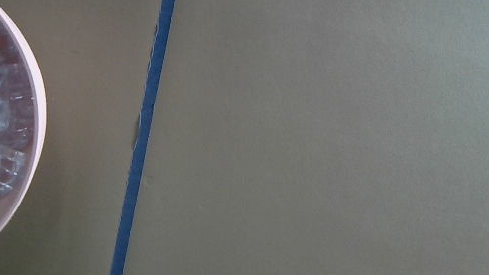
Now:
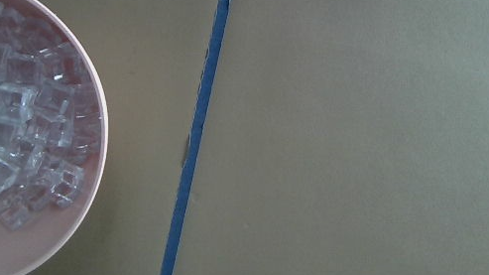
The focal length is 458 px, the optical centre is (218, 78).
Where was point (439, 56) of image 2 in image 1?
[395, 28]
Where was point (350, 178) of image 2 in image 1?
[306, 155]
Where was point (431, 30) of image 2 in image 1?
[387, 2]
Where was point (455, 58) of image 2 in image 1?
[411, 30]
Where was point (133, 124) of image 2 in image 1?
[79, 105]
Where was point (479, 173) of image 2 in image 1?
[435, 146]
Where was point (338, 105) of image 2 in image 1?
[293, 81]
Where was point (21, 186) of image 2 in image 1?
out of view
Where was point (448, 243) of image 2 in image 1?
[405, 217]
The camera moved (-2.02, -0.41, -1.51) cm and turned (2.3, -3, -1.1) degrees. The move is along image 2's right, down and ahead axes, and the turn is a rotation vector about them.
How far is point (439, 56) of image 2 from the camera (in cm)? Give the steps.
In image 1: (395, 28)
Lens distortion: small
With the camera's turn undone = (395, 28) rotated by (-2.3, 3, 1.1) degrees = (423, 49)
Parallax in x = 423 - 439 = -16 px
Pixels from centre = 423 - 218 = 205 px
Depth = (focal length * move right - pixels from centre * move ahead) / parallax = (458 * (-2.02) - 205 * (-1.51)) / (-16) = (-925.16 - (-309.55)) / (-16) = -615.61 / (-16) = 38.5 cm
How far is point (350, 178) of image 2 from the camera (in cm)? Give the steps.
In image 1: (306, 155)
Lens distortion: small
With the camera's turn undone = (306, 155) rotated by (-2.3, 3, 1.1) degrees = (330, 177)
Parallax in x = 330 - 350 = -20 px
Pixels from centre = 330 - 218 = 112 px
Depth = (focal length * move right - pixels from centre * move ahead) / parallax = (458 * (-2.02) - 112 * (-1.51)) / (-20) = (-925.16 - (-169.12)) / (-20) = -756.04 / (-20) = 37.8 cm
